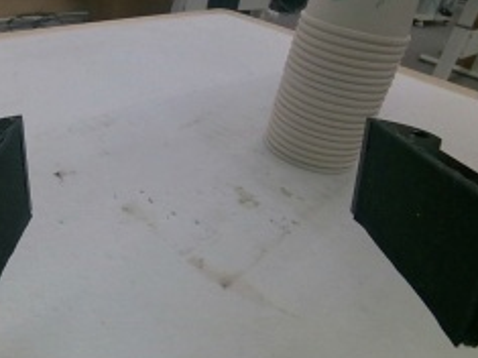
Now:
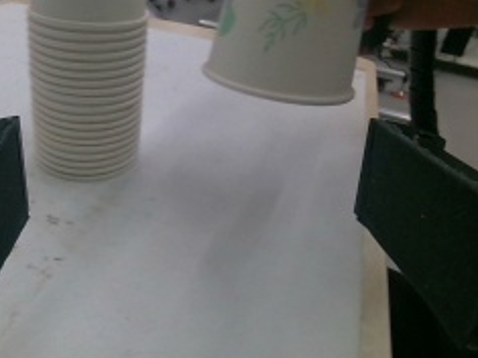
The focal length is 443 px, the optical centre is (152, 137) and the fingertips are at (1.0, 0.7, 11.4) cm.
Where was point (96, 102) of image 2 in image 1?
[346, 103]
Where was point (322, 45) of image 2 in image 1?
out of view
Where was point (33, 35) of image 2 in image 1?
[304, 36]
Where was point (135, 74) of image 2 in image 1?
[385, 86]
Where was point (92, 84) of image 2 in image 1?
[348, 86]
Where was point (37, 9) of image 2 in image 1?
[315, 14]
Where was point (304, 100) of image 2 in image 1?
out of view
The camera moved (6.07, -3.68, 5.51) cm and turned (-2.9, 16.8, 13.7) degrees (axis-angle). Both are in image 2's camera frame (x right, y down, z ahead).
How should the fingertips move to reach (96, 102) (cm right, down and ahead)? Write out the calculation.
Match in image 1: (346, 103)
Lens distortion: small
Without the rotation = (346, 103) rotated by (2.9, -16.8, -13.7) degrees = (192, 57)
Disparity in x = 192 − 96 = 96 px
Pixels from centre = 192 − 152 = 40 px
Depth = (focal length × move right − pixels from centre × move ahead) ÷ disparity = (443 × 6.07 − 40 × 5.51) ÷ 96 = (2689.01 − 220.4) ÷ 96 = 2468.61 ÷ 96 = 25.7 cm
Right of the camera = (x − centre x) × depth ÷ focal length = (96 − 152) × 25.7 ÷ 443 = -3.2 cm
Down from the camera = (y − centre y) × depth ÷ focal length = (102 − 137) × 25.7 ÷ 443 = -2.0 cm
From the fingertips = (right, down, depth) − fingertips = (-3.2, -2.0, 25.7) − (1.0, 0.7, 11.4) = (-4.2, -2.7, 14.3) cm
Between the fingers? no
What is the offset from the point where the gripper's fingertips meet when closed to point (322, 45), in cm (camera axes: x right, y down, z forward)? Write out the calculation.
Match in image 1: out of view, so can't triangulate
Estimated depth ≈ 17.8 cm
Right of the camera = (x − centre x) × depth ÷ focal length = (322 − 152) × 17.8 ÷ 443 = 6.8 cm
Down from the camera = (y − centre y) × depth ÷ focal length = (45 − 137) × 17.8 ÷ 443 = -3.7 cm
From the fingertips = (right, down, depth) − fingertips = (6.8, -3.7, 17.8) − (1.0, 0.7, 11.4) = (5.8, -4.4, 6.4) cm
Between the fingers? no
